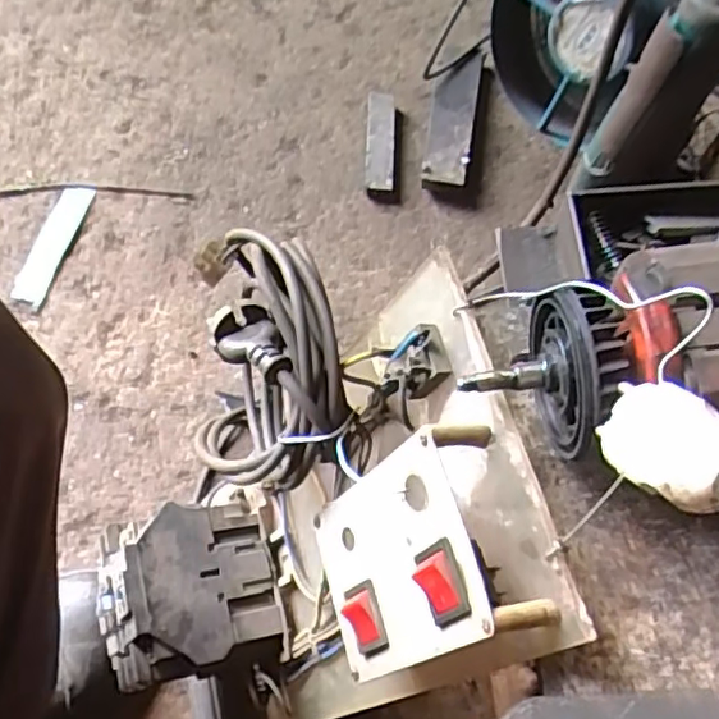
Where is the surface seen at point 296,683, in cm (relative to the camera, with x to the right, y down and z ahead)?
(-4.2, 21.6, 50.4)

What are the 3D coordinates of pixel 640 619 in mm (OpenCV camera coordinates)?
(122, 113, 330)

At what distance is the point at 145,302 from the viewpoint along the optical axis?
722 millimetres

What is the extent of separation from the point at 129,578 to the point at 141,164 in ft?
1.55

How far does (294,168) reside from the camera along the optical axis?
2.589ft

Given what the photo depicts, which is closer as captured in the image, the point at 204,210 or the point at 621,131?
the point at 621,131

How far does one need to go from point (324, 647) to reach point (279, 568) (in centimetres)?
6.9

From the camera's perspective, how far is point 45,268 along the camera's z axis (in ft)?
2.45

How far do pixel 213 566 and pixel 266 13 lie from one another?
25.21 inches

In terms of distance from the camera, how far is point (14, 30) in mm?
838

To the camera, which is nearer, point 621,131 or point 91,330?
point 621,131

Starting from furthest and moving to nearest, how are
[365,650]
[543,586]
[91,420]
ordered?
[91,420] → [365,650] → [543,586]

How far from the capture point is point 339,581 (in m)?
0.39

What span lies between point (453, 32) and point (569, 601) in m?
0.69

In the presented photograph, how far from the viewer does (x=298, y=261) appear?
39.3 cm

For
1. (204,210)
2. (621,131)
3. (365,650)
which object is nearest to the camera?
(365,650)

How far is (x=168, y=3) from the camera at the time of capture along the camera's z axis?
2.844 ft

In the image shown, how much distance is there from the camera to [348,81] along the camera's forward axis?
0.83 m

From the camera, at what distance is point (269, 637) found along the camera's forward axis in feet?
1.60

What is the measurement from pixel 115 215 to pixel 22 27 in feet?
0.88

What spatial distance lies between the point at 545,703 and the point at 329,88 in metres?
0.69

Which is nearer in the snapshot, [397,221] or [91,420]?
[91,420]

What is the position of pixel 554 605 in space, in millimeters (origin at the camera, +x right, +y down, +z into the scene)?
(79, 100, 308)
